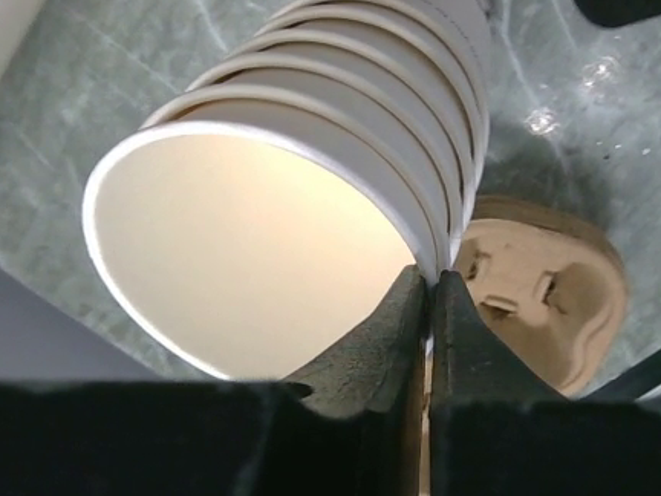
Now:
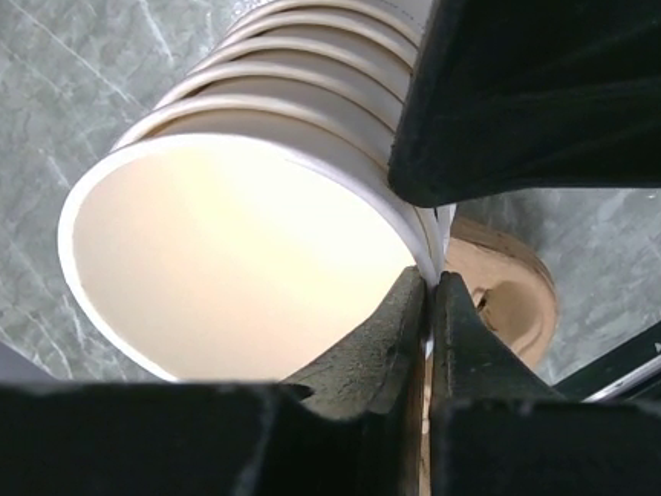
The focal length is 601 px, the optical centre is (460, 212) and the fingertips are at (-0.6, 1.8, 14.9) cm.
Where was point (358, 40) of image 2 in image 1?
[383, 35]
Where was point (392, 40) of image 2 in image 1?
[418, 37]
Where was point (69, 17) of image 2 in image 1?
[140, 34]
